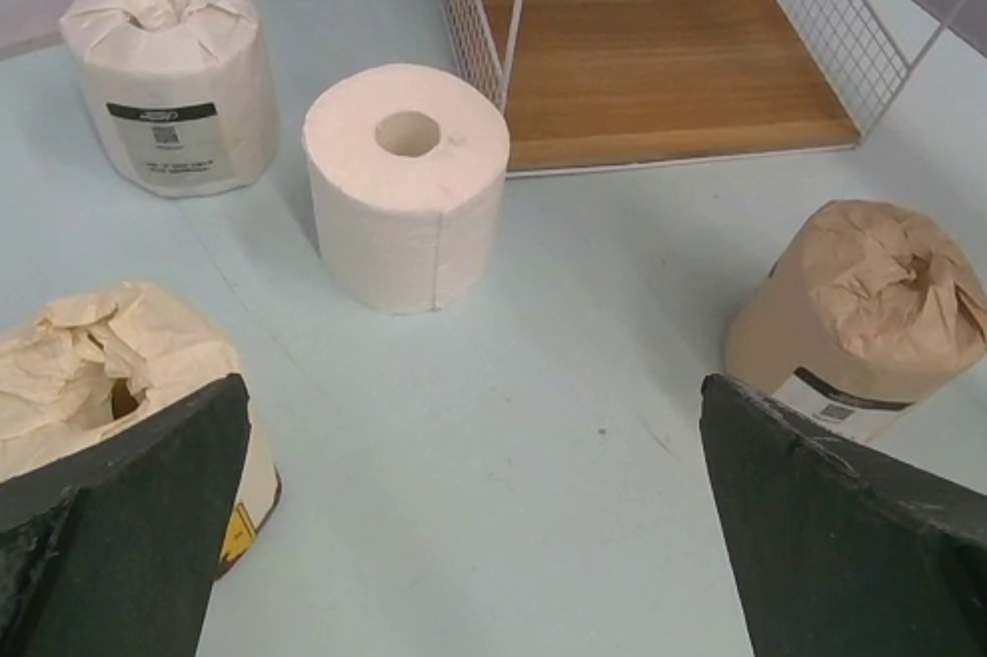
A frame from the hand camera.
Question: Measuring how far the tan roll at pixel column 870, row 312 is from the bare white roll at pixel column 404, row 144, with the tape's end hooked on the bare white roll at pixel column 404, row 144, which way does the tape run across the photo: left or right?
a: right
b: left
Answer: a

Question: Reading the image from right to left, which do you come to first, the bare white roll at pixel column 404, row 144 or the tan roll at pixel column 870, row 312?
a: the tan roll
b: the bare white roll
Answer: a

Question: To push the labelled roll at pixel column 110, row 354 off the nearer of the photo's left and right edges, which side of it do I poke, left or right?
a: left
b: right
Answer: b

